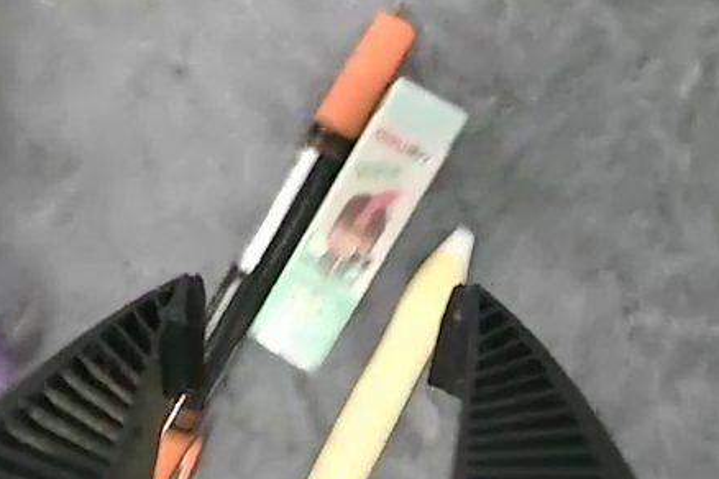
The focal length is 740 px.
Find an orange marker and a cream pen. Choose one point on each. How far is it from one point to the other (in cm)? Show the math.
Orange marker: pixel (296, 191), depth ≈ 15.8 cm
Cream pen: pixel (380, 402), depth ≈ 15.6 cm
Gap across the image ≈ 4.8 cm
Depth gap = 15.8 − 15.6 = 0.2 cm
Distance = √(gap across the image² + depth gap²) = √(4.8² + 0.2²) = 4.8 cm
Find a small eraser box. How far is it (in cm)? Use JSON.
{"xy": [360, 222], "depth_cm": 15.0}
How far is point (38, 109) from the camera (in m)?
0.182
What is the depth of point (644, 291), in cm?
15.2
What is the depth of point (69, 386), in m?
0.103
